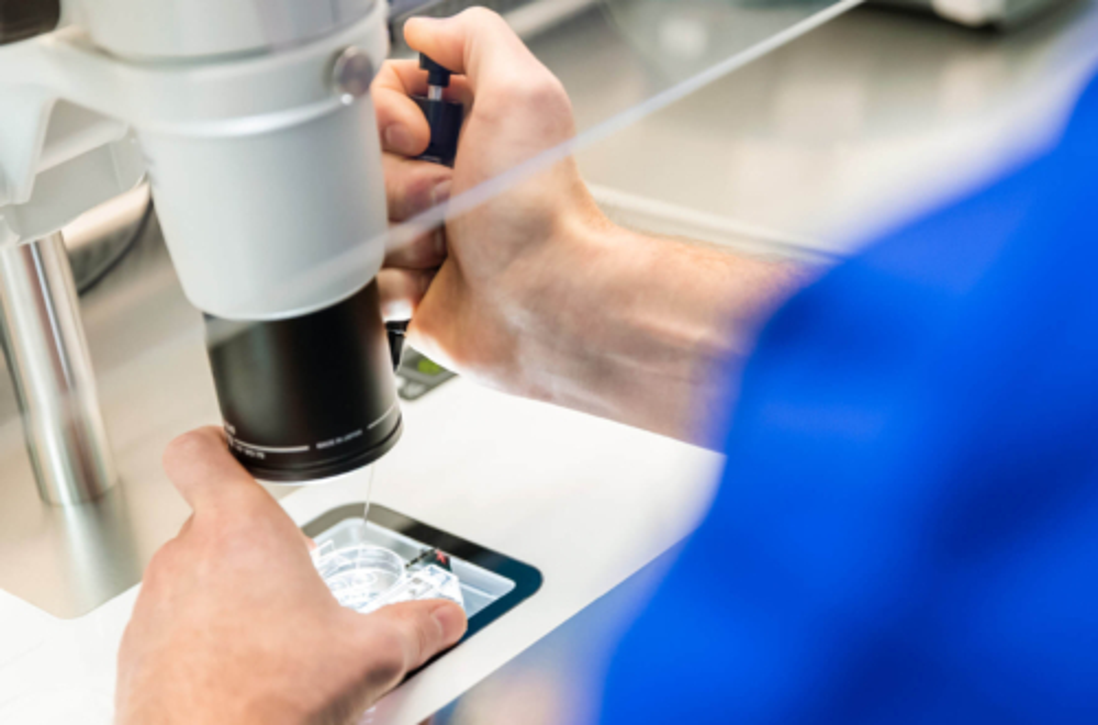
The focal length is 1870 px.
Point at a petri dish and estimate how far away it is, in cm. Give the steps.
Pixel: (359, 574)
Edges: (317, 567), (402, 576)
Apparent span = √((402 - 317)² + (576 - 567)²) = 85 px
Physical span ≈ 3.2 cm
Distance = focal length · physical span / apparent span = 1870 · 3.2 / 85 = 70.4 cm
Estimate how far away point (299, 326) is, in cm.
56.0
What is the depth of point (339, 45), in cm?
52.3
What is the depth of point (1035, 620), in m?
0.47
